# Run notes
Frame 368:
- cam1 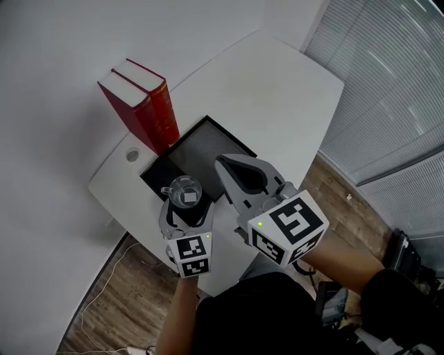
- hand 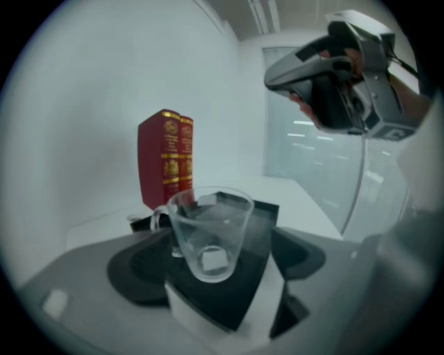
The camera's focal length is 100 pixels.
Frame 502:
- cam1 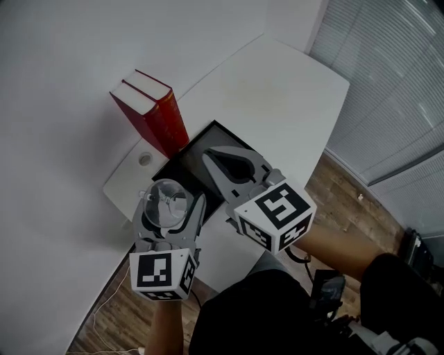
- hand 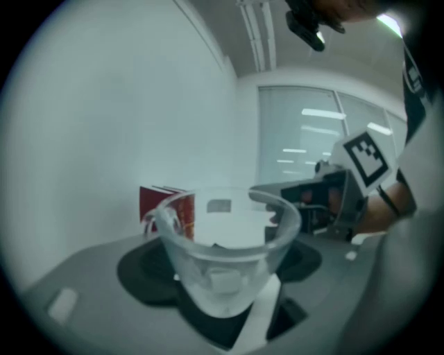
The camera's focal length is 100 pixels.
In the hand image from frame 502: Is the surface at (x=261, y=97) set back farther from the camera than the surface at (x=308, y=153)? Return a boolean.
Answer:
True
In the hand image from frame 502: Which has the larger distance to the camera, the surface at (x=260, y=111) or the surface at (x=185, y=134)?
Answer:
surface at (x=260, y=111)
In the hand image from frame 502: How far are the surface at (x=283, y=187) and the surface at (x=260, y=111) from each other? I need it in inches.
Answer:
52.6
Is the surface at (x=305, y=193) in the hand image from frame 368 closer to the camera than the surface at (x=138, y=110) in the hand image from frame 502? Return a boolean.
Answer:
False
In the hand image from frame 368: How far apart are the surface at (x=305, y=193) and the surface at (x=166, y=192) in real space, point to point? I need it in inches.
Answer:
25.0
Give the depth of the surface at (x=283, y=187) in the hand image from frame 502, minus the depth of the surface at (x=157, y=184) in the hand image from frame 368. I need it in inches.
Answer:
-4.7
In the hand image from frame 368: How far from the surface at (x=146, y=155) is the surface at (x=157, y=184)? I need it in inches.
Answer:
3.6
